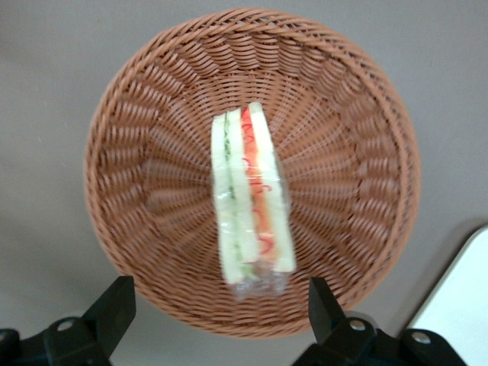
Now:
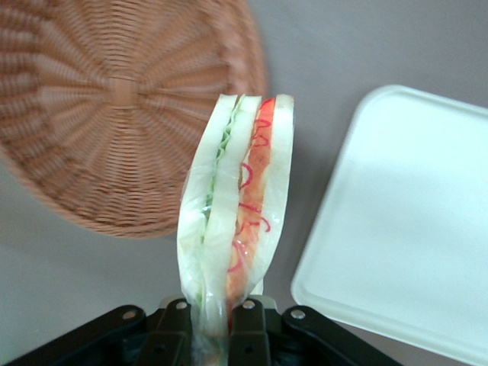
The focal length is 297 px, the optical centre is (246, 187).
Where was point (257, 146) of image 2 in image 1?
moved
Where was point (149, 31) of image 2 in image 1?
[286, 131]
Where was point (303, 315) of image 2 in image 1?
on the gripper
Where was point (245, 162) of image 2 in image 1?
moved
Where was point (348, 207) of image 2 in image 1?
[440, 320]
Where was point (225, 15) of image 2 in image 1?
[388, 146]
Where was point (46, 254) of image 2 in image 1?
hidden
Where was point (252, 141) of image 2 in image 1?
moved
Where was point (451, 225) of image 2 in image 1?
out of view
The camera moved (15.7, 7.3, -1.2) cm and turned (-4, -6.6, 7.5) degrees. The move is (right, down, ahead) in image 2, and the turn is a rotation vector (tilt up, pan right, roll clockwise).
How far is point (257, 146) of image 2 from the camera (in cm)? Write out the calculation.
Same point in image 1: it moved, so can't triangulate
Estimated depth ≈ 14.7 cm
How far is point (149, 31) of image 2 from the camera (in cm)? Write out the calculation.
Same point in image 1: (286, 131)
Lens distortion: small
Corrected for the turn = (286, 131) rotated by (4, 6.6, -7.5) degrees = (313, 101)
Disparity in x = 313 - 149 = 164 px
Pixels from centre = 313 - 246 = 67 px
Depth = (focal length * move right - pixels from centre * move ahead) / disparity = (297 * 15.7 - 67 * (-1.2)) / 164 = (4662.9 - (-80.4)) / 164 = 4743.3 / 164 = 28.9 cm
